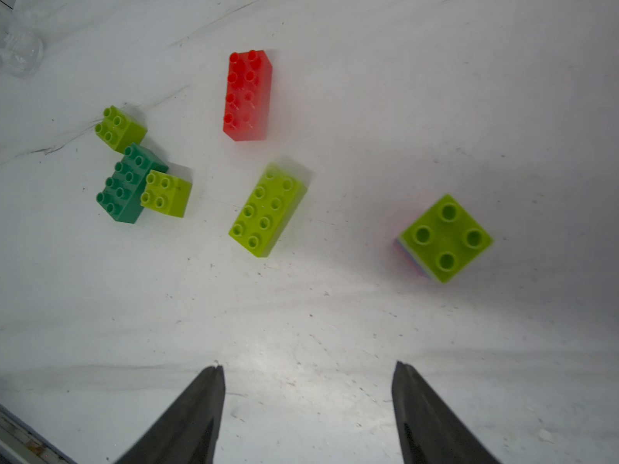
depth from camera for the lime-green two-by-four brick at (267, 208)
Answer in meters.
about 0.200 m

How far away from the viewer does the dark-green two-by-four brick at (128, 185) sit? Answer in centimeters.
about 23.8 cm

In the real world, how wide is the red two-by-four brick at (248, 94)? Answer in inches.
about 1.4 in

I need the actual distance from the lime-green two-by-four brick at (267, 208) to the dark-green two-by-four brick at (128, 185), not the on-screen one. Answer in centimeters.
about 14.0 cm

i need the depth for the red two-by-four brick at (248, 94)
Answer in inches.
about 8.4 in

